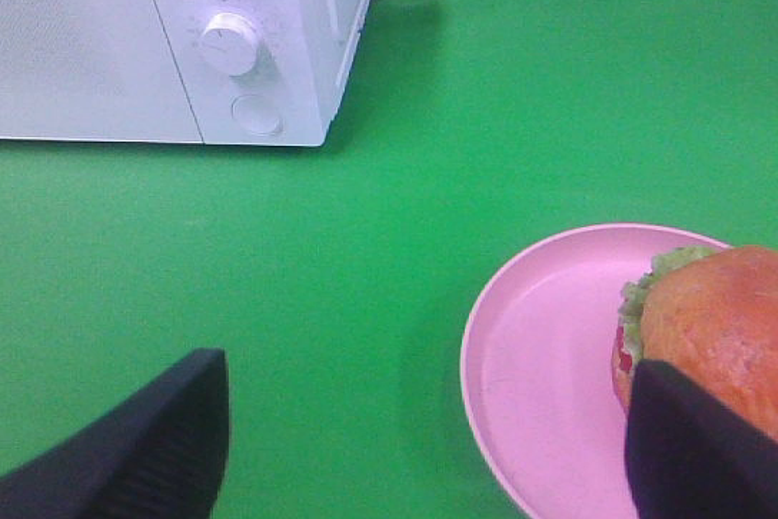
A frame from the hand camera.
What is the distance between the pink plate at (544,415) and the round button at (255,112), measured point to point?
295 millimetres
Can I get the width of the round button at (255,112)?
35 millimetres
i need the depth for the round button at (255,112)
518 millimetres
